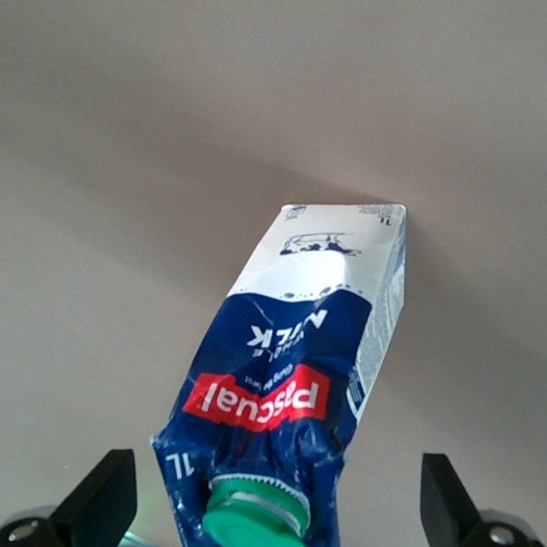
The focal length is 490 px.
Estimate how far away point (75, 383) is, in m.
0.43
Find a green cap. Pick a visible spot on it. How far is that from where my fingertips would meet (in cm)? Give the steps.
Where the fingertips would meet: at (283, 464), depth: about 16.4 cm
Green cap: at (255, 518), depth: about 12.9 cm
Forward = object depth - fingertip depth = 12.9 - 16.4 = -3.5 cm
Right of the fingertips: about -0.5 cm
Down from the fingertips: about 0.2 cm
Straight-line distance = sqrt(forward^2 + right^2 + down^2) = sqrt((-3.5)^2 + (-0.5)^2 + 0.2^2) = 3.5 cm
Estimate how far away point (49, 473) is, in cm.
51.8
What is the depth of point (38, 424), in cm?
47.3
